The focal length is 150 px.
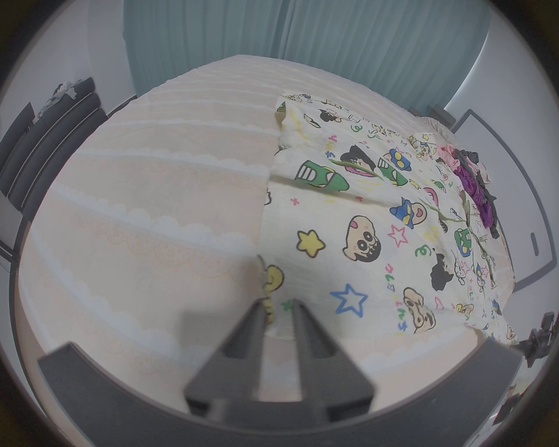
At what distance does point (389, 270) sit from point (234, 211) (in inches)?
5.48

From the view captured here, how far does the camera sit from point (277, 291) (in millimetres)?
87

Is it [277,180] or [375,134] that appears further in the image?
[375,134]

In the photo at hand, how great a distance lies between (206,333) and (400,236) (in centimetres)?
18.5

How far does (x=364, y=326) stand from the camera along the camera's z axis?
85 mm

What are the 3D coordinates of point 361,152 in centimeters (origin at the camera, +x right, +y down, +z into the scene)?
(10.8, -9.3, 17.2)

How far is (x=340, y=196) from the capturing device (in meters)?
0.137

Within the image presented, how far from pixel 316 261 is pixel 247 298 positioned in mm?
52

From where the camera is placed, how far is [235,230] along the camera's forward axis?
10.6 centimetres

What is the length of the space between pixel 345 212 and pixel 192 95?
351mm

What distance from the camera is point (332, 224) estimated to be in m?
0.119

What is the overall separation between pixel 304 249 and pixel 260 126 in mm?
172

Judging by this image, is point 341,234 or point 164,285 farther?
point 341,234

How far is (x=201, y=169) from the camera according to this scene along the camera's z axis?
0.129 m

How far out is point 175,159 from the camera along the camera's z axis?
131 millimetres

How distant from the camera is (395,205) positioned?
0.143 m

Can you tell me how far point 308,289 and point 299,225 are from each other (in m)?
0.047

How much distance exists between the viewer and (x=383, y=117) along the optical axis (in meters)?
0.356

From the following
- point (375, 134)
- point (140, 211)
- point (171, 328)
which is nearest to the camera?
point (171, 328)

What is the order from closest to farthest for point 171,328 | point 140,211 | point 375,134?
1. point 171,328
2. point 140,211
3. point 375,134

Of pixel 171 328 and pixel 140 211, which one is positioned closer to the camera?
pixel 171 328

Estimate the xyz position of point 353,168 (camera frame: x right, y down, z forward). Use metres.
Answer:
(0.084, -0.062, 0.155)

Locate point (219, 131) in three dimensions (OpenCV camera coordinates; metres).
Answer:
(-0.074, -0.114, 0.163)
